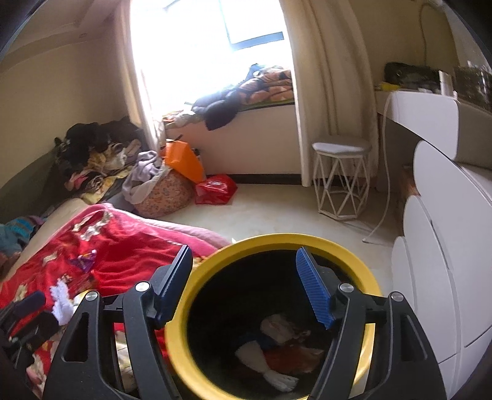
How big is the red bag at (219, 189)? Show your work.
Actual size ≈ 35.6 cm
Endpoints: (195, 189), (236, 189)
Apparent size = 236 - 195 = 41 px
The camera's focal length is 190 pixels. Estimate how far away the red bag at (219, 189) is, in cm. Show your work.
Distance = focal length × actual size / apparent size = 190 × 35.6 / 41 = 165.0 cm
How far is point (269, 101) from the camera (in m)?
1.213
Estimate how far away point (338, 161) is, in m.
0.863
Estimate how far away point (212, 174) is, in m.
1.801
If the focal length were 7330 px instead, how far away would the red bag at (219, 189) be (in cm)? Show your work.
Distance = focal length × actual size / apparent size = 7330 × 35.6 / 41 = 6364.6 cm
